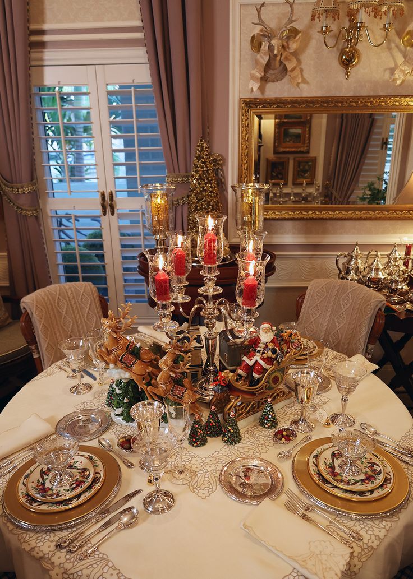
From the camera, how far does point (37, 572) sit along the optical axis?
97cm

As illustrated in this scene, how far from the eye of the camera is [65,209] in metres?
3.23

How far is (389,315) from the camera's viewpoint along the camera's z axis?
2.39 metres

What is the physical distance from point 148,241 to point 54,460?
2.29m

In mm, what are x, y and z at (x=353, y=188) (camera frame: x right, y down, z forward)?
(1011, -693, 2951)

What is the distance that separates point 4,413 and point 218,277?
137cm

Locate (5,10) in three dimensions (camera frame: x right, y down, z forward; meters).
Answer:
(-1.26, -1.76, 2.71)

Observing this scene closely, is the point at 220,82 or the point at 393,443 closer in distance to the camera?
the point at 393,443

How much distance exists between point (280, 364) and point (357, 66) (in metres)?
2.23

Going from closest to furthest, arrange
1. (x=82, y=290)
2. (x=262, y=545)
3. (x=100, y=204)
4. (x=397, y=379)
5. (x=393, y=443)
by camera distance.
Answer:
(x=262, y=545)
(x=393, y=443)
(x=82, y=290)
(x=397, y=379)
(x=100, y=204)

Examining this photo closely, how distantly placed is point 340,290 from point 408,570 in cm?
118

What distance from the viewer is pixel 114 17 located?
2.78 meters

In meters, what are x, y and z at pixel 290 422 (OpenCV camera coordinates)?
(0.27, 0.43, 1.39)

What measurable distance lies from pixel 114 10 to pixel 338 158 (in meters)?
1.74

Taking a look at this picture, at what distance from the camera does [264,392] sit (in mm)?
1386

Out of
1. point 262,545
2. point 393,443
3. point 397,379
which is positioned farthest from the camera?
point 397,379

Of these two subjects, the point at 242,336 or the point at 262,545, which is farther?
the point at 242,336

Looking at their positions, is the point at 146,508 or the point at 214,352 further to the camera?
the point at 214,352

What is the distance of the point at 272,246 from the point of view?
3.12 meters

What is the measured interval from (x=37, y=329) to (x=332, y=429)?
1.35 m

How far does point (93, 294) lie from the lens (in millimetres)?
2232

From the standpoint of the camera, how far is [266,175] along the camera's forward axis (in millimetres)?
2955

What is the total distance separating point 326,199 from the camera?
2975mm
